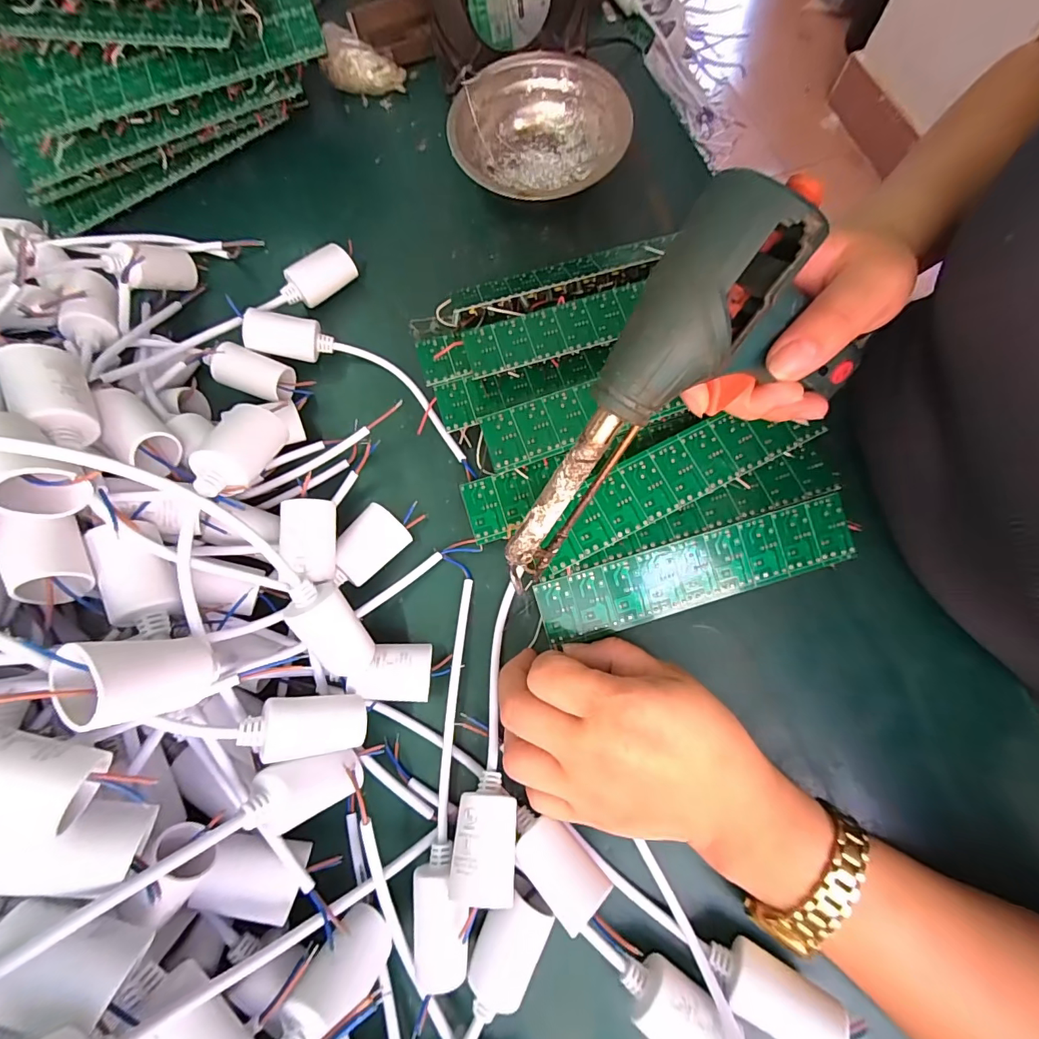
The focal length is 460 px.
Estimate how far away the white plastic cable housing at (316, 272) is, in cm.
32.8
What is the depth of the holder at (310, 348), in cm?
30.6
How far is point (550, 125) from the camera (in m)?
0.323
